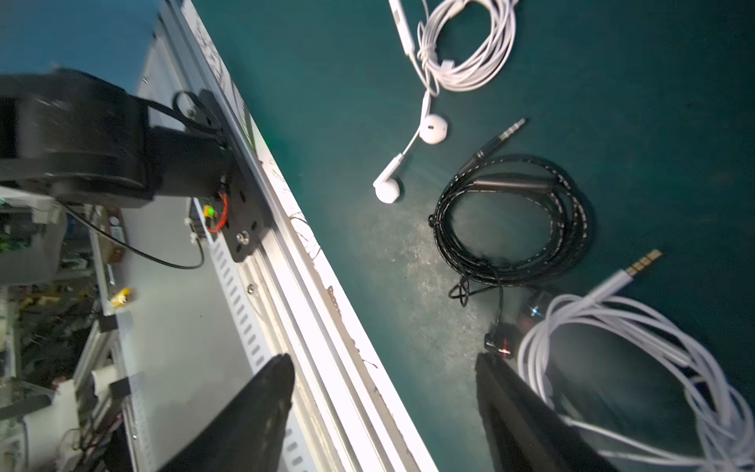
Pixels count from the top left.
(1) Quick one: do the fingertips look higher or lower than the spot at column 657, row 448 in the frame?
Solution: higher
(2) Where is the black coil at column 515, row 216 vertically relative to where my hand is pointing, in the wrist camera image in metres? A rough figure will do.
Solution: up by 0.03
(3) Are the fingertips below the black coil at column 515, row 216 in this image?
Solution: yes
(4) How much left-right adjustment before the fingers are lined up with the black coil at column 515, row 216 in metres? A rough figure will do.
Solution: right by 0.08
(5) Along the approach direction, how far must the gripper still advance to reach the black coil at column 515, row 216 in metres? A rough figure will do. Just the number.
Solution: 0.07
